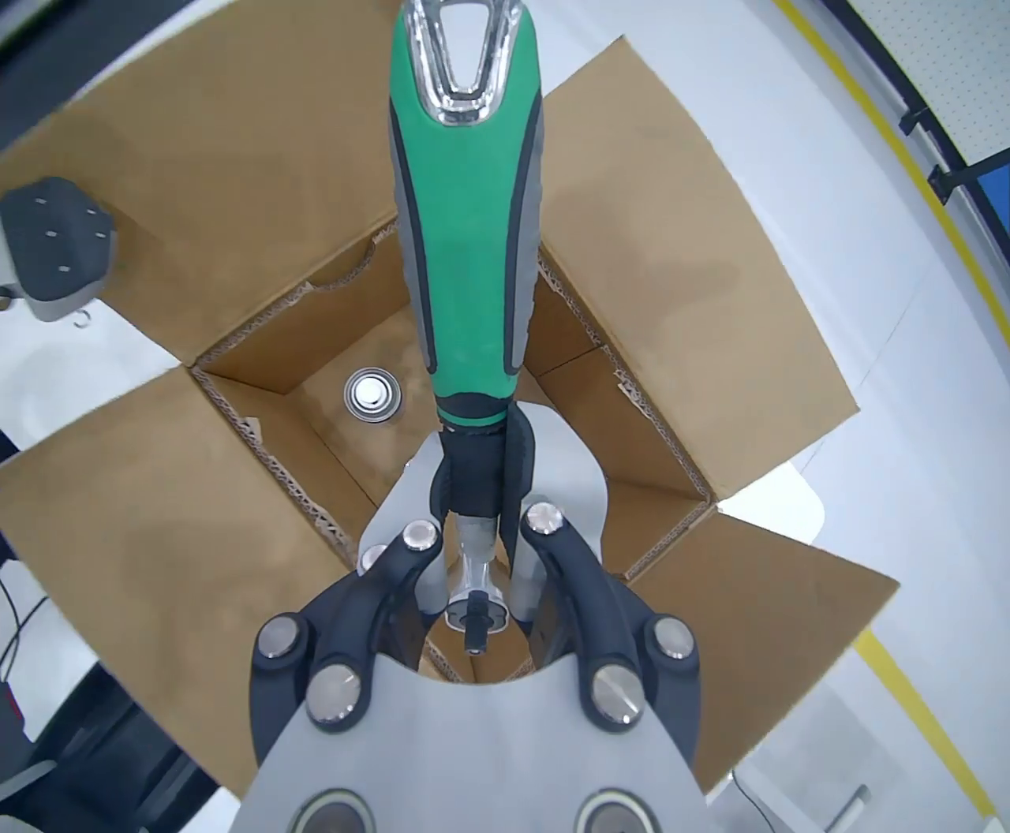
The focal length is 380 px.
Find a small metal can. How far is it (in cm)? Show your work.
Location: (372, 394)
Endpoints: (343, 395), (402, 395)
Size in pixels = 402 - 343 = 59 px
Physical size ≈ 4.4 cm
Distance = focal length · physical size / size in pixels = 380 · 4.4 / 59 = 28.3 cm
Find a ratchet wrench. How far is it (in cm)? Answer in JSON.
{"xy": [465, 235], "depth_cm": 7.2}
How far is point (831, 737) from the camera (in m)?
1.257
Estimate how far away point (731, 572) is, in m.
0.236
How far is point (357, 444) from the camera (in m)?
0.390
